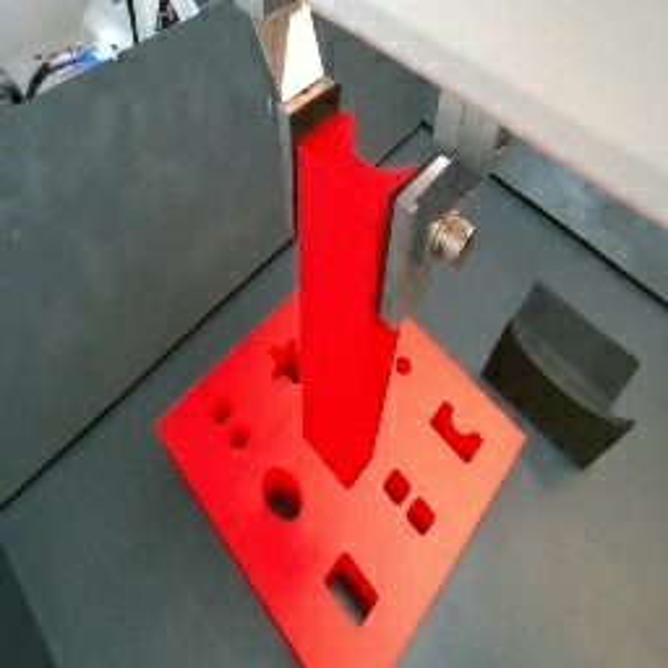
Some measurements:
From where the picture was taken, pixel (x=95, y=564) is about 334 millimetres away.
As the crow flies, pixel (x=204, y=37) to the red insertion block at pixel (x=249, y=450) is 320 millimetres.
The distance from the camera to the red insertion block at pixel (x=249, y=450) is 333 millimetres.
